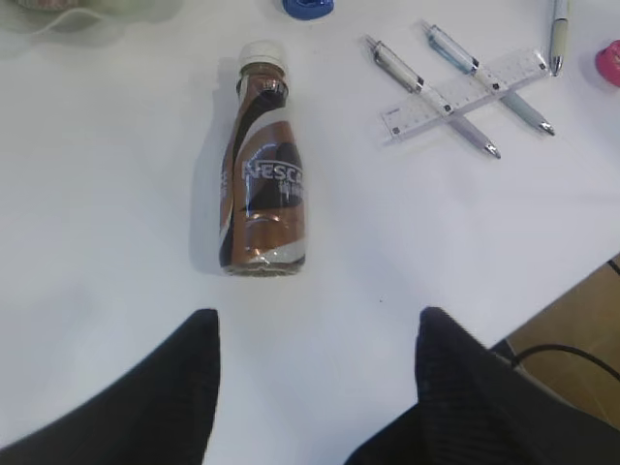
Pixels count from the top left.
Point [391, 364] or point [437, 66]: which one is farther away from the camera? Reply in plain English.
The farther one is point [437, 66].
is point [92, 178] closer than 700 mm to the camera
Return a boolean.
true
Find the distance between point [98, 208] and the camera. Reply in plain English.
It's 338 mm away.
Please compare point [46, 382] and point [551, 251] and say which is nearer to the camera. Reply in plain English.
Point [46, 382] is in front.
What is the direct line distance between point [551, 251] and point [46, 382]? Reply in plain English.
About 384 mm.
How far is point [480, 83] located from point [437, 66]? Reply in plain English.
39 mm
